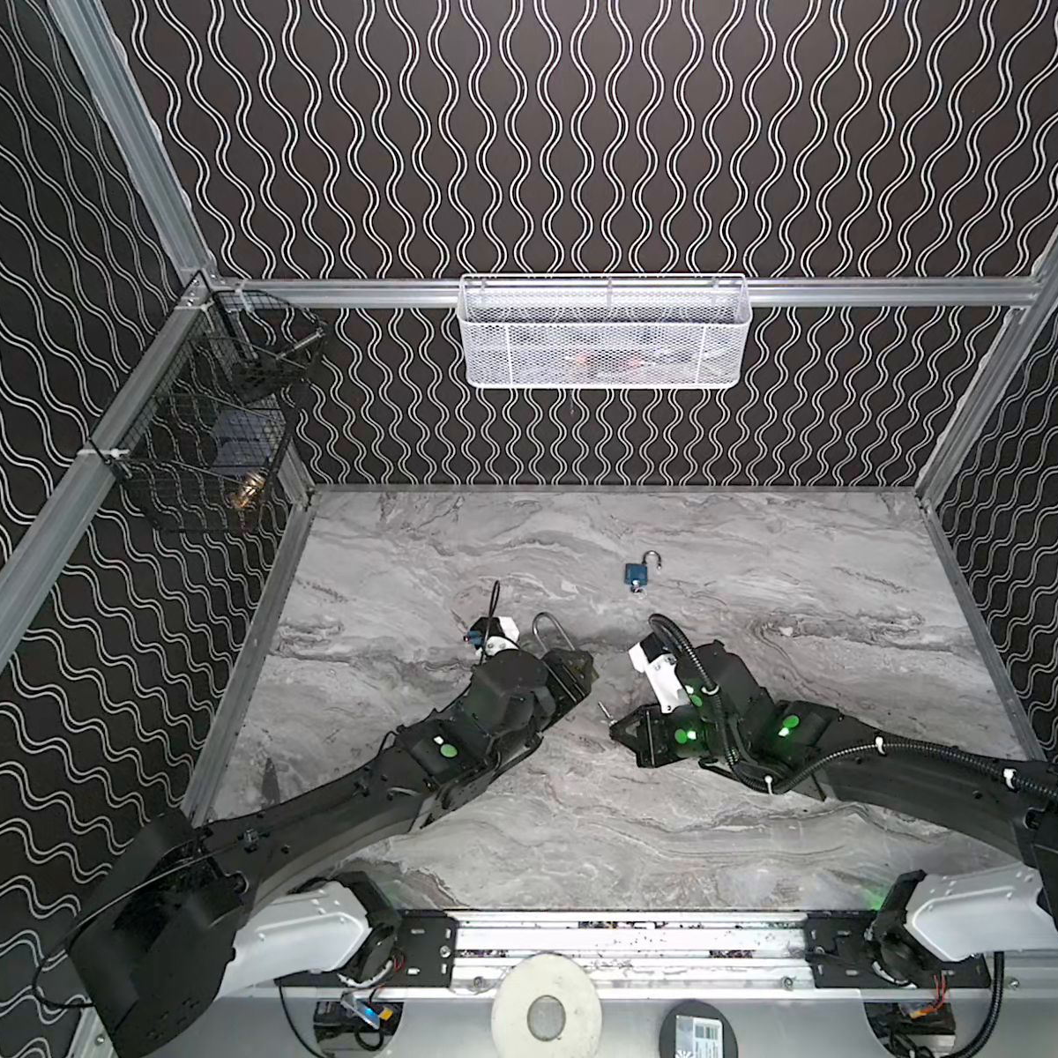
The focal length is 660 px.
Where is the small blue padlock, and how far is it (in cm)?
(636, 576), 109.0 cm
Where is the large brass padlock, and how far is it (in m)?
(533, 636), 1.057 m
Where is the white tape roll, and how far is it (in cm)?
(557, 976), 73.8 cm
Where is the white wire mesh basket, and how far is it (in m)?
(558, 335), 0.616 m
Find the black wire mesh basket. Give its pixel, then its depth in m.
(207, 449), 0.936 m
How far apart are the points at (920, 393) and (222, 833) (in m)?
1.148
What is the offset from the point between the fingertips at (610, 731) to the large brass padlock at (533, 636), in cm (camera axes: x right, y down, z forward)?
-11.3, -9.0, 24.1
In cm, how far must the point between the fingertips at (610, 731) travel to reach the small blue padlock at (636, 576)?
33.5
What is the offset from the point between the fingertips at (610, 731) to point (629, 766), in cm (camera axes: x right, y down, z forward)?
2.9, 7.2, 8.8
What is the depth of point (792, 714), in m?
0.634
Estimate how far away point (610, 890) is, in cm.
80.5
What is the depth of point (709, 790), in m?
0.881
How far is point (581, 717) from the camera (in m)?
0.937
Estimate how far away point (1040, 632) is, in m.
0.964
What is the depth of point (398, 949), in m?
0.755
